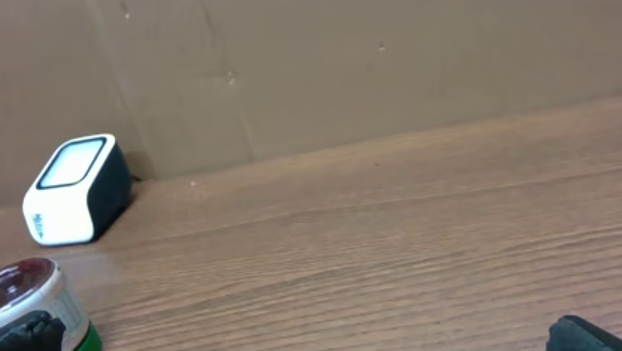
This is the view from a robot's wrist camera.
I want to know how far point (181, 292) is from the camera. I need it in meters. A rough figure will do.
0.44
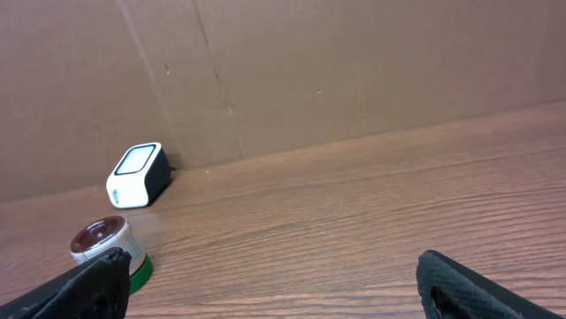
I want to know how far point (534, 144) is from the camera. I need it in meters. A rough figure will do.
0.44
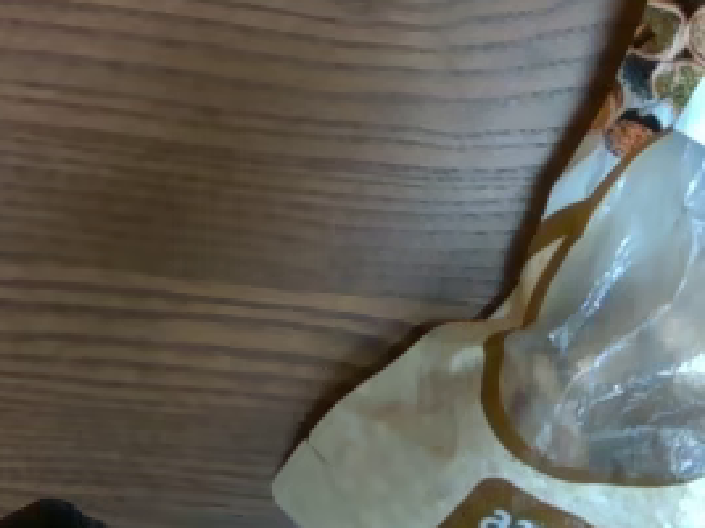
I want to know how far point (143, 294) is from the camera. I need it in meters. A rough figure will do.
0.27
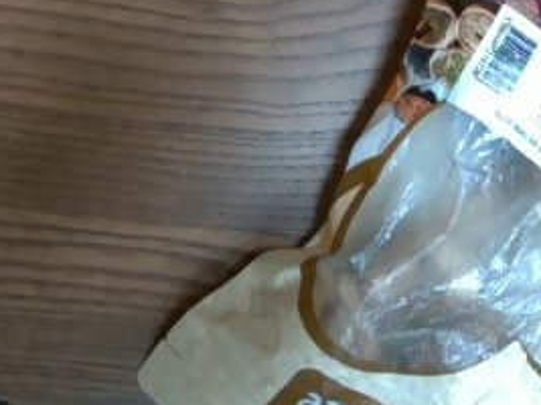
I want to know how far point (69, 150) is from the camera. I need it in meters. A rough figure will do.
0.26
